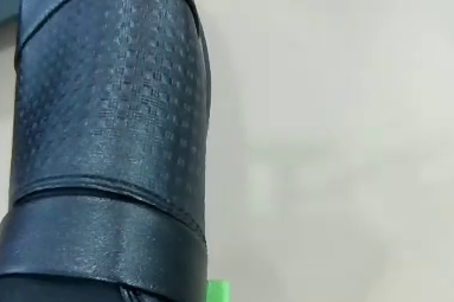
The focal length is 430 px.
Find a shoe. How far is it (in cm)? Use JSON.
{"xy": [96, 263], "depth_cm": 9.9}
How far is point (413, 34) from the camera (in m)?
0.337
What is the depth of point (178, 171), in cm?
11.7
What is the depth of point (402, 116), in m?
0.340
